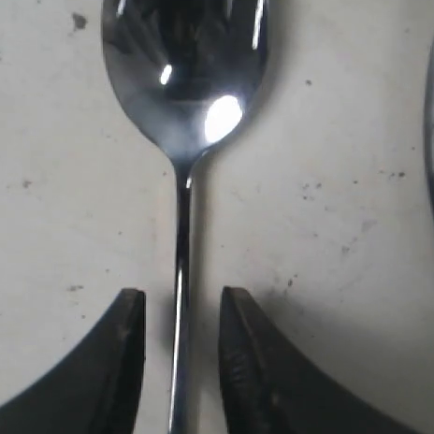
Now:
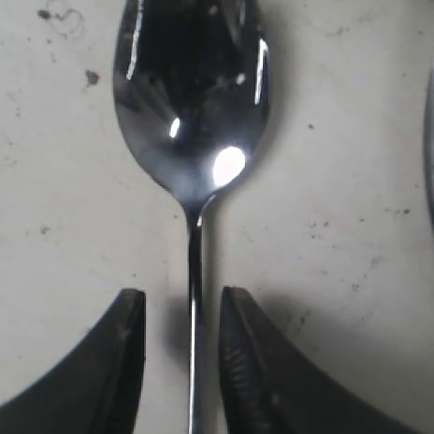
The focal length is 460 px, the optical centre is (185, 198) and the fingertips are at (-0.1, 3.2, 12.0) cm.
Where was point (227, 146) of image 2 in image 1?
[222, 96]
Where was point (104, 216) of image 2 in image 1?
[89, 171]
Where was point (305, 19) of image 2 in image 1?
out of view
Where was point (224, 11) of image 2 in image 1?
out of view
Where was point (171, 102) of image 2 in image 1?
[163, 42]
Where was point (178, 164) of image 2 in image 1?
[168, 115]
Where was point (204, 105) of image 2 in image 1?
[198, 47]
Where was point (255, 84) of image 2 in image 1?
[254, 26]
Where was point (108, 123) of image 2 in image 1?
[96, 72]
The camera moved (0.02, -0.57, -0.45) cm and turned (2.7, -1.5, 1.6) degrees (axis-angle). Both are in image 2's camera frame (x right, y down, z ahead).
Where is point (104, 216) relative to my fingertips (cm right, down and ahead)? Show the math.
In image 1: (89, 171)
Lens distortion: small
With the camera's turn undone = (89, 171) rotated by (-2.7, 1.5, -1.6) degrees = (101, 195)
Shift in y = 195 - 216 = -21 px
Pixels from centre = 195 - 198 = -3 px
Depth = (focal length * move down - pixels from centre * move ahead) / shift = (460 * (-0.57) - (-3) * (-0.45)) / (-21) = (-262.2 - 1.35) / (-21) = -263.55 / (-21) = 12.6 cm
Right of the camera = (x - centre x) * depth / focal length = (104 - 185) * 12.6 / 460 = -2.2 cm
Down from the camera = (y - centre y) * depth / focal length = (216 - 198) * 12.6 / 460 = 0.5 cm
Offset = (right, down, depth) - fingertips = (-2.2, 0.5, 12.6) - (-0.1, 3.2, 12.0) = (-2.1, -2.7, 0.6) cm
Would the fingertips close on that exact spot? no
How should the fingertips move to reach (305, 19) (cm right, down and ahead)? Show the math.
In image 1: out of view, so can't triangulate
Depth ~ 11.8 cm
Right of the camera = (x - centre x) * depth / focal length = (305 - 185) * 11.8 / 460 = 3.1 cm
Down from the camera = (y - centre y) * depth / focal length = (19 - 198) * 11.8 / 460 = -4.6 cm
Offset = (right, down, depth) - fingertips = (3.1, -4.6, 11.8) - (-0.1, 3.2, 12.0) = (3.2, -7.8, -0.2) cm
Would the fingertips close on that exact spot? no
